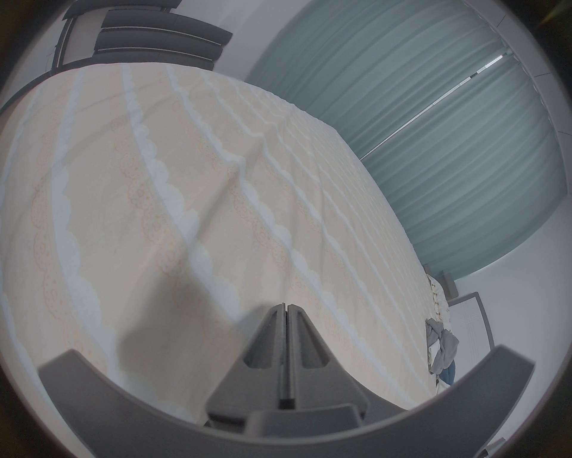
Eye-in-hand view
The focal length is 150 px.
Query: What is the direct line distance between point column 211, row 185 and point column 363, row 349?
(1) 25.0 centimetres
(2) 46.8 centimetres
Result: 1
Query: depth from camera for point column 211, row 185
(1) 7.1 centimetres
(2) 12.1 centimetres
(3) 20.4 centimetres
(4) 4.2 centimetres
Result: 2
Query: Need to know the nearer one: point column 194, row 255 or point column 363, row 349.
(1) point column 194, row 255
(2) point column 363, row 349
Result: 1
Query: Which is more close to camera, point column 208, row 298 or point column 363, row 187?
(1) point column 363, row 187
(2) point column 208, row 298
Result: 2
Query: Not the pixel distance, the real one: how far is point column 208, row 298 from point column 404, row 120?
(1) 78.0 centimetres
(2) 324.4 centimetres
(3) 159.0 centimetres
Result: 3
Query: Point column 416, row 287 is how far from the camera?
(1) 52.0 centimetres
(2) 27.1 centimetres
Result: 1
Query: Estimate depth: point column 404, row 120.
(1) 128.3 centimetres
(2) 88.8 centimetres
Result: 2
